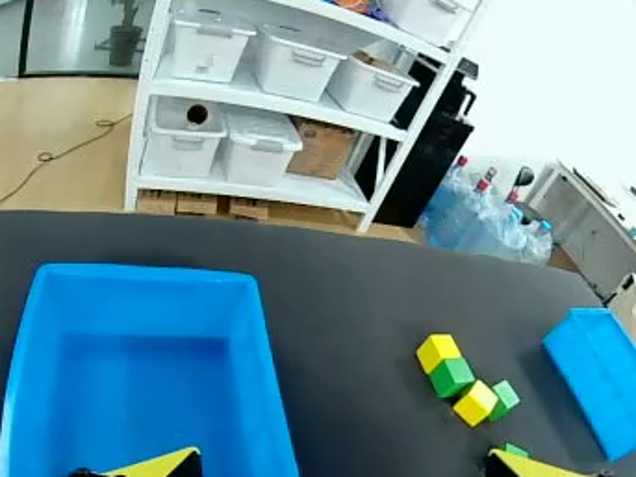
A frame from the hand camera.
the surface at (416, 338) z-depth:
41.6 cm
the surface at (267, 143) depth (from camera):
154.1 cm
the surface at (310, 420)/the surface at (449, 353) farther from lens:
The surface at (449, 353)
